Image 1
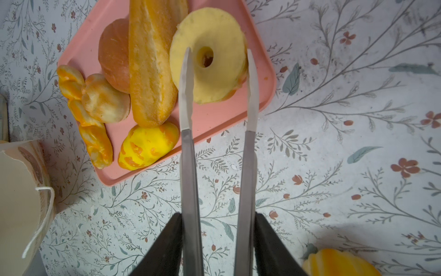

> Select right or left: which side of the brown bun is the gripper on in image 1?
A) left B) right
B
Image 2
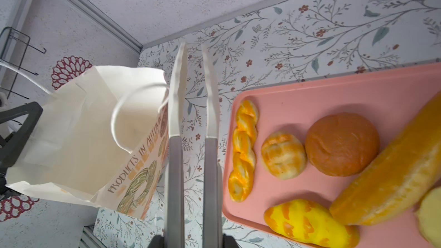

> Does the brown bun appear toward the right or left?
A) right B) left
A
